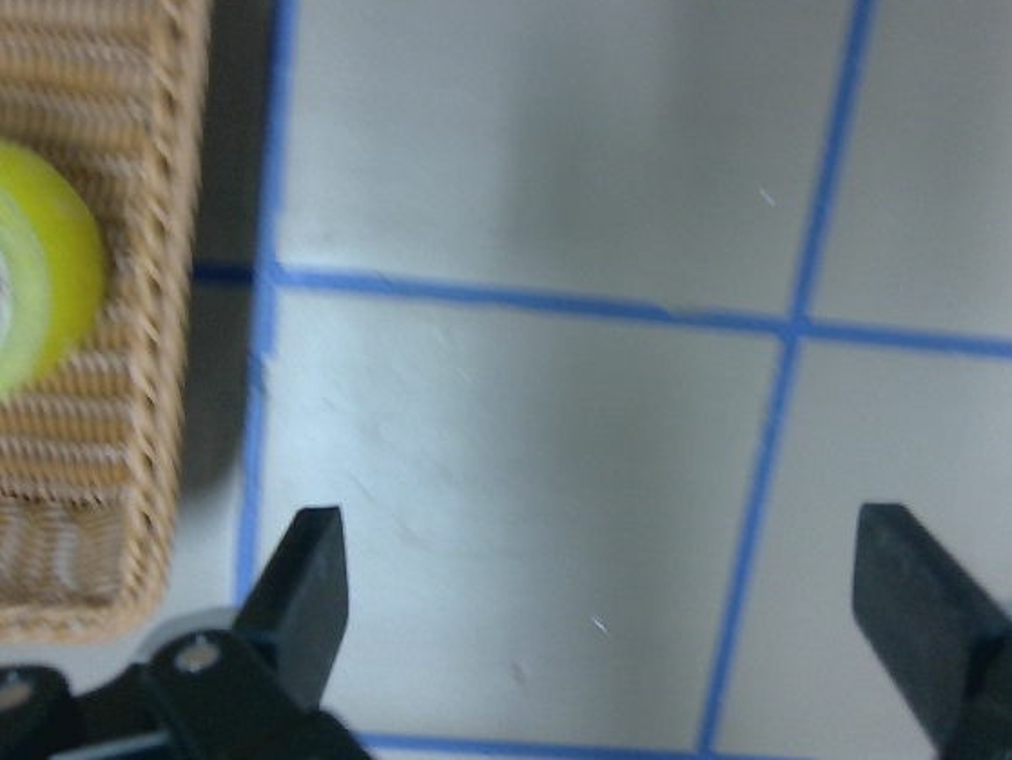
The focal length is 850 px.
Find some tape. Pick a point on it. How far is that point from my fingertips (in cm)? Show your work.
Where the fingertips would meet: pixel (598, 527), depth: about 15.9 cm
Tape: pixel (37, 225), depth: about 31.8 cm
Ahead = object depth - fingertip depth = 31.8 - 15.9 = 15.9 cm
Right of the fingertips: about -19.9 cm
Down from the fingertips: about -7.5 cm
Distance = sqrt(ahead^2 + right^2 + down^2) = sqrt(15.9^2 + (-19.9)^2 + (-7.5)^2) = 26.6 cm
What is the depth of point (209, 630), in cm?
10.7
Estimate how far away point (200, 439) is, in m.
0.388
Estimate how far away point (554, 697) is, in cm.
43.0
